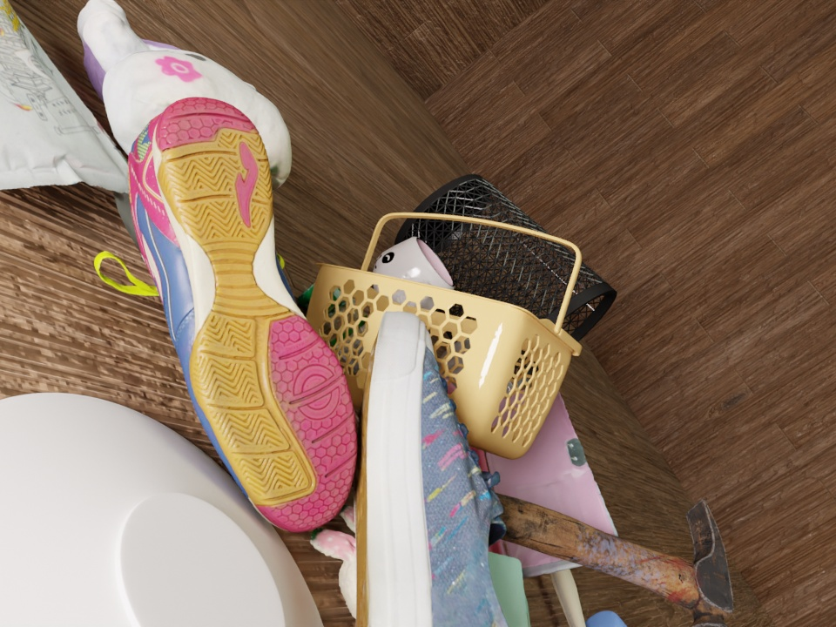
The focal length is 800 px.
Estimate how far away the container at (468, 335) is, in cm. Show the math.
Endpoints: (307, 313), (567, 313)
Real size ≈ 19.5 cm
Size in the image = 567 - 307 = 260 px
Distance = focal length · real size / size in the image = 800 · 19.5 / 260 = 60.0 cm
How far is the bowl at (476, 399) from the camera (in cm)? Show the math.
Endpoints: (499, 325), (509, 457)
Real size ≈ 14.2 cm
Size in the image = √((509 - 499)² + (457 - 325)²) = 132 px
Distance = focal length · real size / size in the image = 800 · 14.2 / 132 = 86.1 cm
